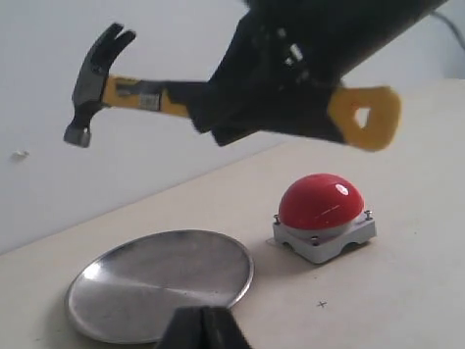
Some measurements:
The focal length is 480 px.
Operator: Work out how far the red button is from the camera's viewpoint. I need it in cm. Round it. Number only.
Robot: 50
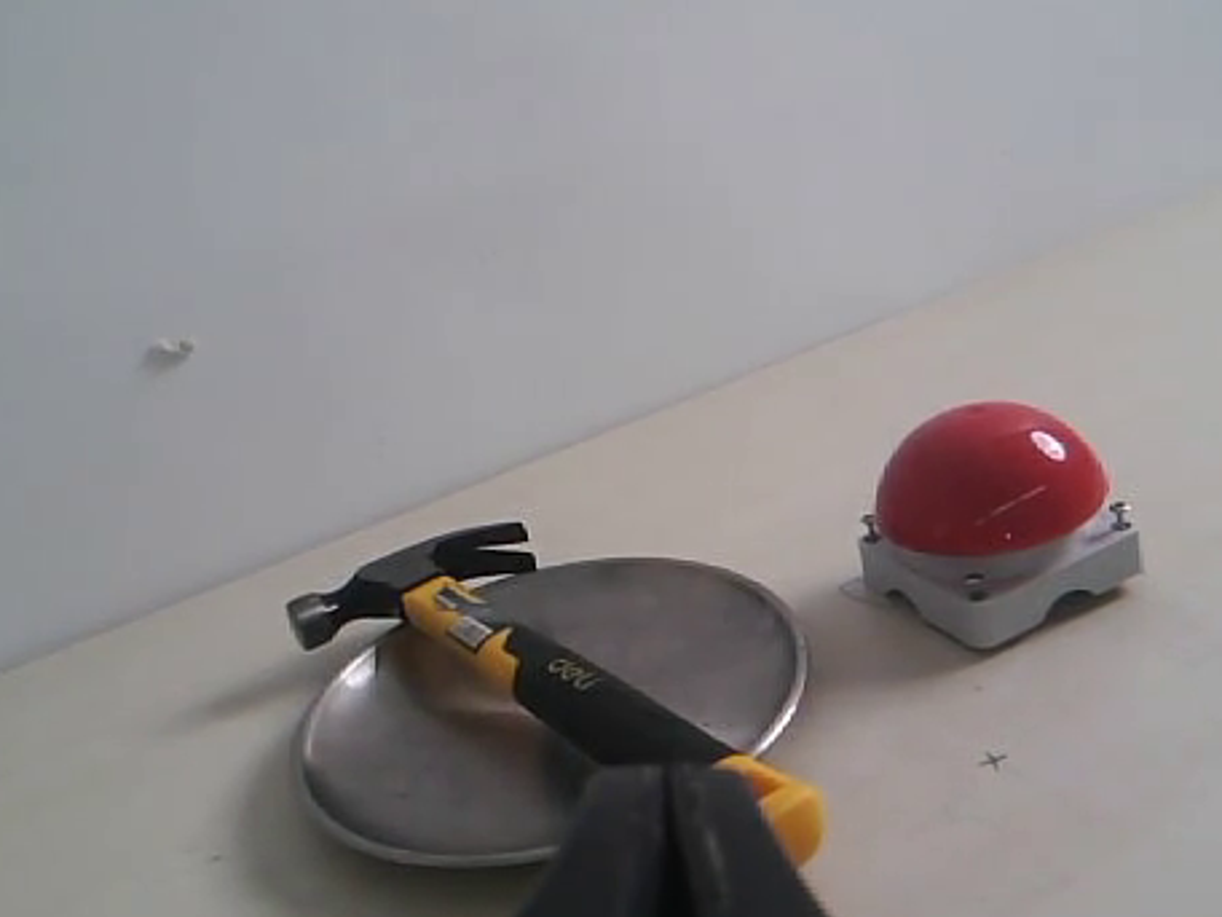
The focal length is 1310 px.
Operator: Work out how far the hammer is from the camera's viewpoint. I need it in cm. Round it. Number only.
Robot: 58
